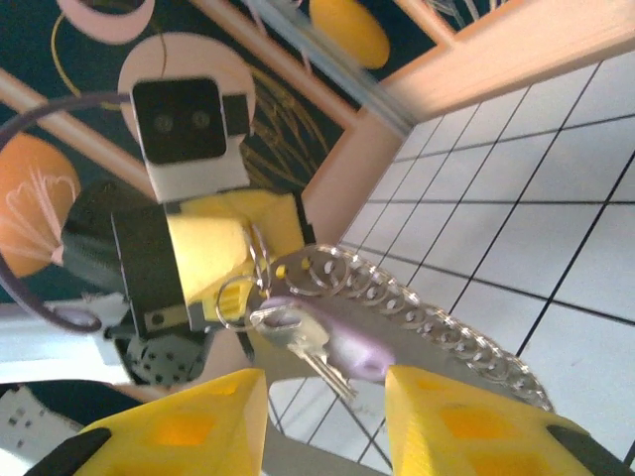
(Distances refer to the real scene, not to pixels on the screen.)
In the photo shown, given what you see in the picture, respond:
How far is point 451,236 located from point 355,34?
0.453 m

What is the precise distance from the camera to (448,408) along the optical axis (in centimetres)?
7.0

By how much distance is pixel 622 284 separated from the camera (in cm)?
28.7

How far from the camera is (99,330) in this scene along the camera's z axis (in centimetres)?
28.3

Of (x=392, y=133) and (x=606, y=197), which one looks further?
(x=392, y=133)

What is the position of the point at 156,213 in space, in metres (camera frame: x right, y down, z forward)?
(-0.079, -0.014, 0.192)

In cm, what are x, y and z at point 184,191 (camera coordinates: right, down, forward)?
(-6.6, -2.5, 19.5)

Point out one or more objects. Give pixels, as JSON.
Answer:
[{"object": "purple key", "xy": [349, 349]}, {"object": "keyring", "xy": [285, 319]}]

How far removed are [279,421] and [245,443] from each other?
1.861 feet

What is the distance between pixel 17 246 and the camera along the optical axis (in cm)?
69.0

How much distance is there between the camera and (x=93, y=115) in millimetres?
707

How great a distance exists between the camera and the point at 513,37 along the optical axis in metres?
0.524

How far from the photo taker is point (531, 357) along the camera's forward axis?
313 millimetres

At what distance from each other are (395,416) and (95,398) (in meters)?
0.836

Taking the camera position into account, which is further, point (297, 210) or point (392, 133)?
point (392, 133)

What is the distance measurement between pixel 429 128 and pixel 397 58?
14.4 centimetres

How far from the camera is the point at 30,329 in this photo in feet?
0.965
